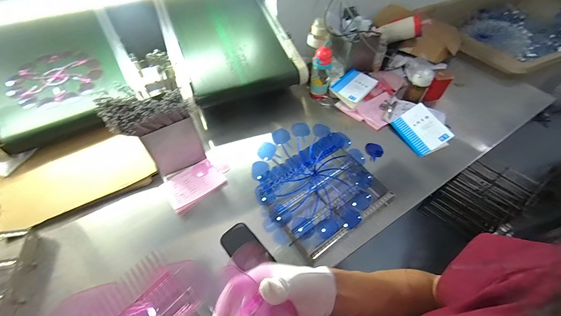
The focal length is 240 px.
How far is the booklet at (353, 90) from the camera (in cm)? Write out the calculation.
Opposite edges: (340, 100), (366, 74)
True span ≈ 15.2 cm
Span in the image = √((366 - 340)² + (100 - 74)²) = 37 px
Depth = focal length × true span / span in the image = 240 × 15.2 / 37 = 98.6 cm
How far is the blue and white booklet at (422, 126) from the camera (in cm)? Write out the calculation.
Opposite edges: (406, 111), (441, 148)
True span ≈ 18.6 cm
Span in the image = √((441 - 406)² + (148 - 111)²) = 51 px
Depth = focal length × true span / span in the image = 240 × 18.6 / 51 = 87.5 cm
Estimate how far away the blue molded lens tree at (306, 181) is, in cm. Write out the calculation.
Opposite edges: (252, 178), (373, 178)
True span ≈ 37.2 cm
Span in the image = 373 - 252 = 121 px
Depth = focal length × true span / span in the image = 240 × 37.2 / 121 = 73.8 cm
